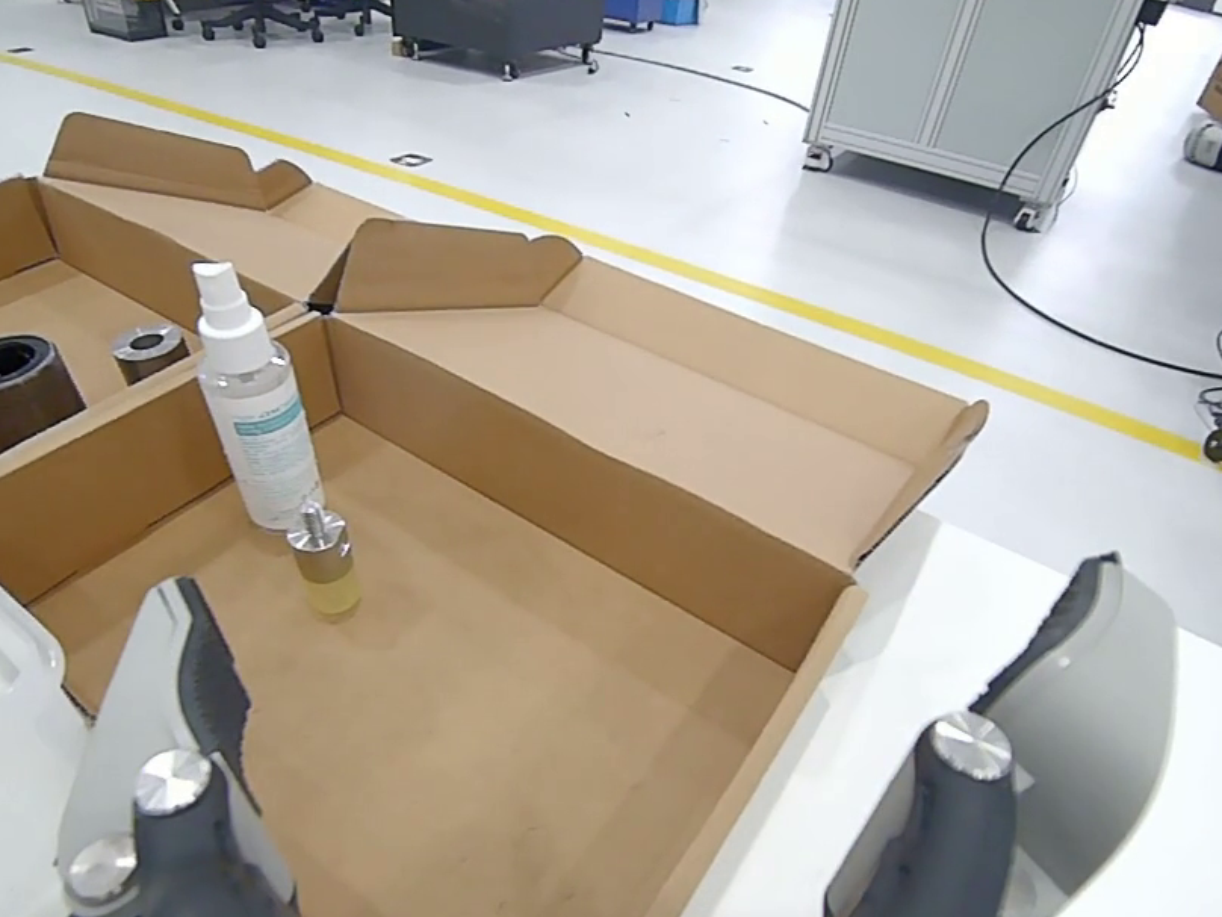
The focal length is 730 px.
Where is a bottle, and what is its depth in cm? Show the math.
Location: (248, 386)
Edges: (209, 408), (294, 378)
Span in the image = sqrt((294 - 209)^2 + (408 - 378)^2) = 90 px
True span: about 3.9 cm
Distance from the camera = focal length * true span / span in the image = 730 * 3.9 / 90 = 31.6 cm
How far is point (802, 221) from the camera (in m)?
2.41
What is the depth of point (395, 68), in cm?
341.8
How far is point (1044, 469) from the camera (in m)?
1.54
